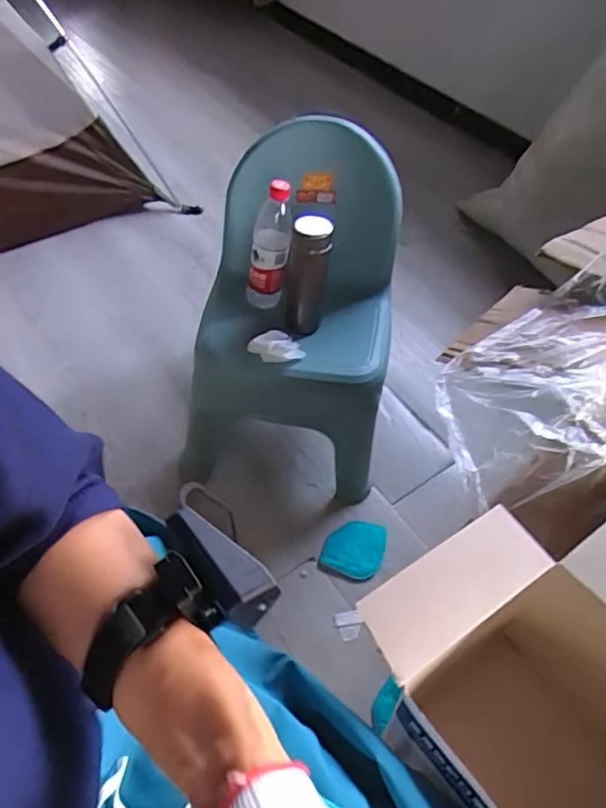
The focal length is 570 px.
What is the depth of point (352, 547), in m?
1.08
